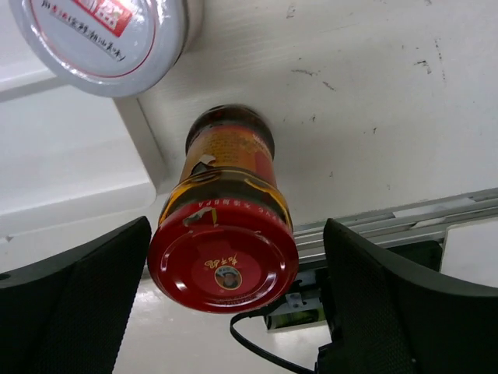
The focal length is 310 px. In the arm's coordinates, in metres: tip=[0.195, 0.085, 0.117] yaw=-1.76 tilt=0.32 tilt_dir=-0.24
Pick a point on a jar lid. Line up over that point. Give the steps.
Jar lid: pixel (223, 253)
Spot straight below the gripper: (236, 225)
Offset right in the image: about -0.004 m
Offset up in the image: about 0.011 m, after correcting for the viewing angle (in raw pixels, the point is below the landing spot)
Image right, in the arm's axes = (cos(yaw), sin(yaw)) = (cos(-1.76), sin(-1.76)) = (-0.188, -0.982)
Image up, in the arm's axes = (-sin(yaw), cos(yaw)) = (0.982, -0.188)
Move = offset right * image right + offset up * image up = -0.004 * (-0.188, -0.982) + 0.011 * (0.982, -0.188) = (0.012, 0.002) m
New position = tip + move = (0.195, 0.085) + (0.012, 0.002) = (0.207, 0.087) m
Distance to move = sqrt(0.012^2 + 0.002^2) = 0.012 m
Lined up to begin with (within 0.02 m)? 0.012 < 0.02, so yes
